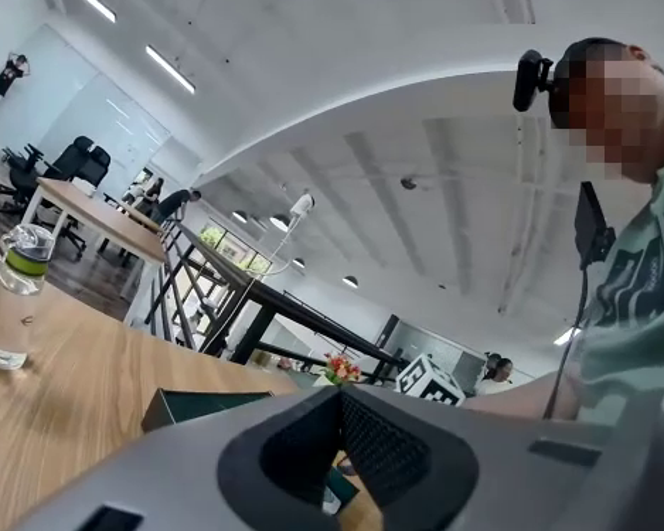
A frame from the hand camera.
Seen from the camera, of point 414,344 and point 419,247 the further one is point 414,344.
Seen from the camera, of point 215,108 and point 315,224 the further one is point 315,224.
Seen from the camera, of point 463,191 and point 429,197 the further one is point 429,197.
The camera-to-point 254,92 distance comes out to 3.1 m.
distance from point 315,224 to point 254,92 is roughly 4.5 m
